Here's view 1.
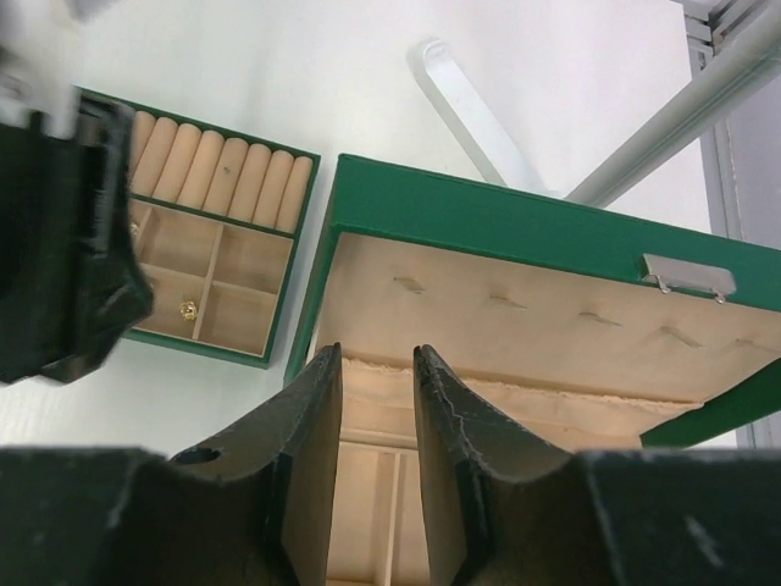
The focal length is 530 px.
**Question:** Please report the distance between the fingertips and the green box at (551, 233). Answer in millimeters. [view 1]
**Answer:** That's about 67 mm.

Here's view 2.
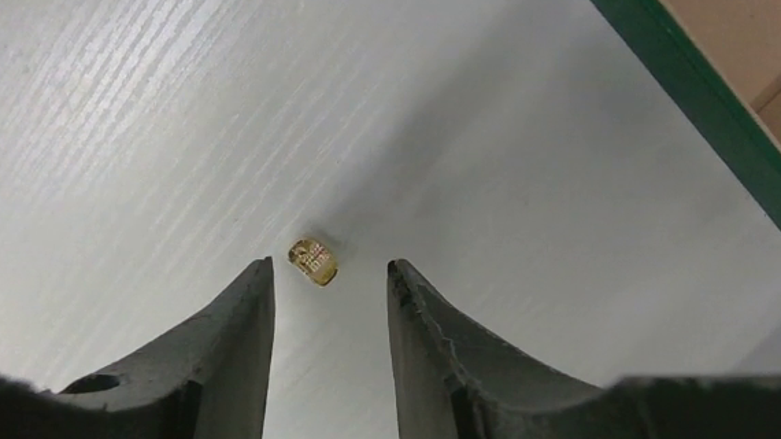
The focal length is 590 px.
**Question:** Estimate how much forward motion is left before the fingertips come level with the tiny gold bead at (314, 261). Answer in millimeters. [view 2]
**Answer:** Roughly 11 mm.

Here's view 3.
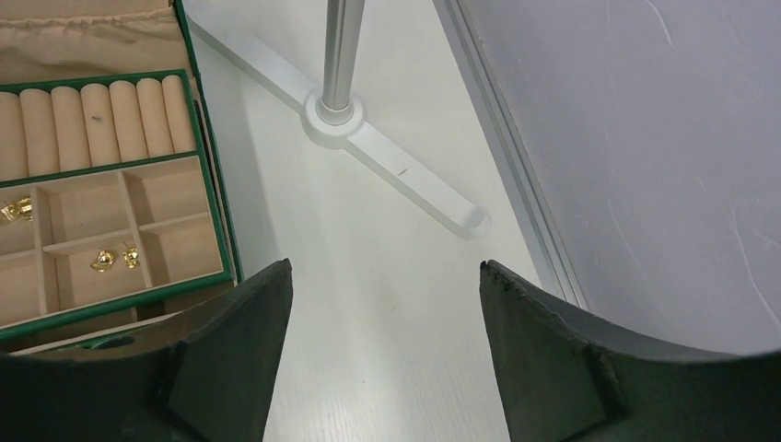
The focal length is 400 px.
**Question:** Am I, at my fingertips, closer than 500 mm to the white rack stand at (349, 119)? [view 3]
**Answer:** Yes.

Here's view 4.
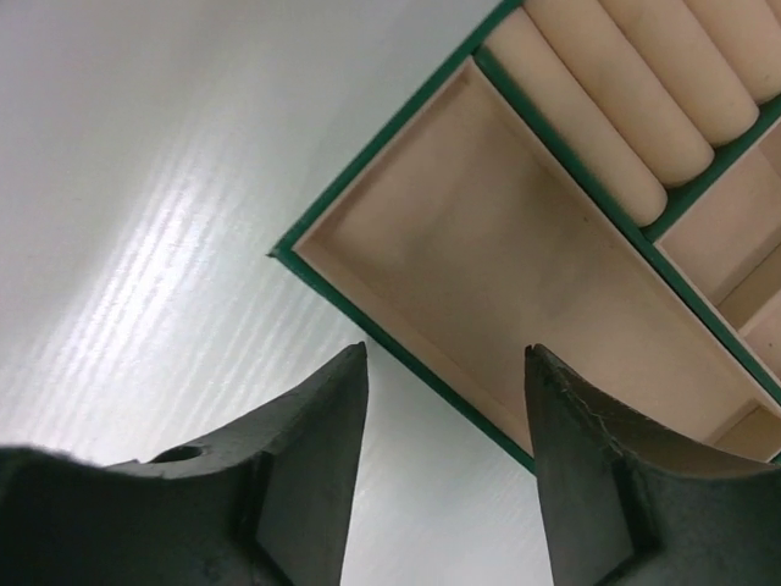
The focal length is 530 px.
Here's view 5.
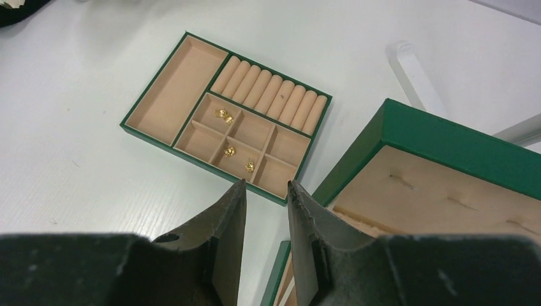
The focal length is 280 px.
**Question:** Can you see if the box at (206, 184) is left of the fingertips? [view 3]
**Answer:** Yes.

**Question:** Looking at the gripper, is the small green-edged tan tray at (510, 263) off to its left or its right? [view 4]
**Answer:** That's right.

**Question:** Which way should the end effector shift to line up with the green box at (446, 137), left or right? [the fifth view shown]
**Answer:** right

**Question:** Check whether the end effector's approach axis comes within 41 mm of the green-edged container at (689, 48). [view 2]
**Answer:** No.

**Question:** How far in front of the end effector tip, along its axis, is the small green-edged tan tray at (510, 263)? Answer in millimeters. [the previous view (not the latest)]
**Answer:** 24 mm more.

